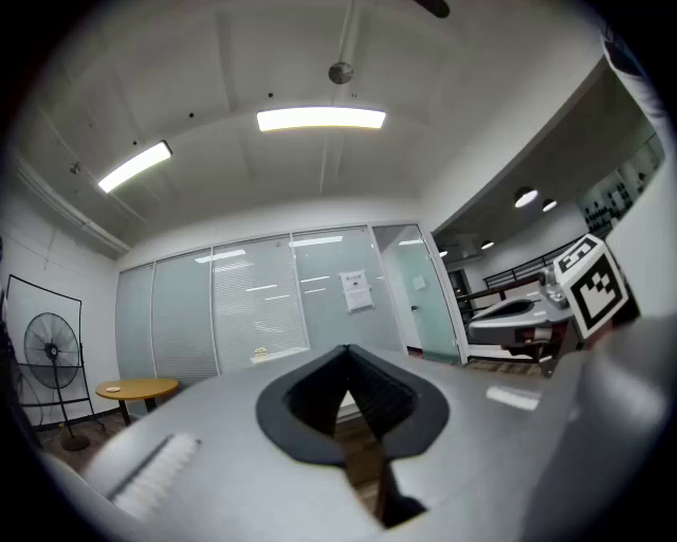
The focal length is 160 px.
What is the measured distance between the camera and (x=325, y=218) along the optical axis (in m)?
2.153

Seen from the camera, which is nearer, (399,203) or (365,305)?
(365,305)

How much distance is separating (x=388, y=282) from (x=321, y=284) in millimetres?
865

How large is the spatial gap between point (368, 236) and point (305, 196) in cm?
112.0

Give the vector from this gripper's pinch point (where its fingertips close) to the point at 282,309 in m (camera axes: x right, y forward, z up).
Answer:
(-0.653, 1.568, -0.397)

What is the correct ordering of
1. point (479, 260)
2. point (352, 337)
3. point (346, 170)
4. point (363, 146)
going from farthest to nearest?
1. point (479, 260)
2. point (346, 170)
3. point (363, 146)
4. point (352, 337)

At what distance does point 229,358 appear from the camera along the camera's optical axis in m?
1.395

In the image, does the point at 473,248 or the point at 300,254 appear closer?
the point at 300,254

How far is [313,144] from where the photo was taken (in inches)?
79.04

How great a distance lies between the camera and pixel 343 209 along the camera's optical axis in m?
2.260

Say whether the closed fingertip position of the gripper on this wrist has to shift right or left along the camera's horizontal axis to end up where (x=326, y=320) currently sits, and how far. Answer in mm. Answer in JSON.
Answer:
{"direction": "left", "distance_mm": 174}

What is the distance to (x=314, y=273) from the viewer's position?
1.880 metres

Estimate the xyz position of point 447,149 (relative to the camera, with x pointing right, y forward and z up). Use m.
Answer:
(1.560, 1.741, 1.747)

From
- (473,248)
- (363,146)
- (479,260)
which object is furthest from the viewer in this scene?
(479,260)

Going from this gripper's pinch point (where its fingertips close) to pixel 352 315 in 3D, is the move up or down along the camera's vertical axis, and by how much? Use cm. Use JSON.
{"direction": "down", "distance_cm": 48.8}

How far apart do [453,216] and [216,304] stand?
3343 mm

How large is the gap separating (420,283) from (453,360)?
135.3 centimetres

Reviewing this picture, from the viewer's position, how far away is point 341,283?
6.219 ft

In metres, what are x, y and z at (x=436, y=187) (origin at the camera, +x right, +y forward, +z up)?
(1.517, 2.161, 1.298)

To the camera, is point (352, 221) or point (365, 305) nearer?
point (365, 305)

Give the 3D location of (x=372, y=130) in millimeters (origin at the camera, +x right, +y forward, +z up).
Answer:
(475, 1924, 2082)

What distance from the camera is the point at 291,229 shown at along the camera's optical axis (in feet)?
6.613

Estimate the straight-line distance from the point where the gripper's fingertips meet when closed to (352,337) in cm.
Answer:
175.8

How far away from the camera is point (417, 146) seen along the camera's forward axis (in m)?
2.280

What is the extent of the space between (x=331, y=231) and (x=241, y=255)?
47.56 inches

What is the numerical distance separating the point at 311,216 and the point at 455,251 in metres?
4.452

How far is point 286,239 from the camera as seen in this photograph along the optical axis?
1.971m
